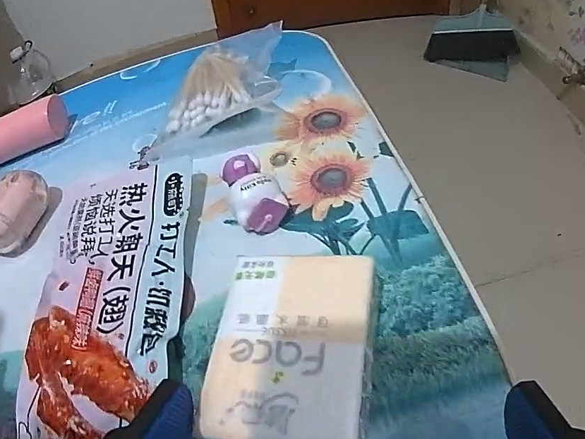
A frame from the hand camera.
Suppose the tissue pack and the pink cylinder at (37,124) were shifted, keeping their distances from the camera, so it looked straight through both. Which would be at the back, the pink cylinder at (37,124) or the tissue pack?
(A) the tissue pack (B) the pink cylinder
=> B
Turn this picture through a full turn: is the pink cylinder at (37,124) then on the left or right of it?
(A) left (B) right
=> A
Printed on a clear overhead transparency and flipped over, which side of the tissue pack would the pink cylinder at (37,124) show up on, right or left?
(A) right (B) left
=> A
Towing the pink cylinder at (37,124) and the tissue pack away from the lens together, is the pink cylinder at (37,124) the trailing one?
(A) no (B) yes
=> A
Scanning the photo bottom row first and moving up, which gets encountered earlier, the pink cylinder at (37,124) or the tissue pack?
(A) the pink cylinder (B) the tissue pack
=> B
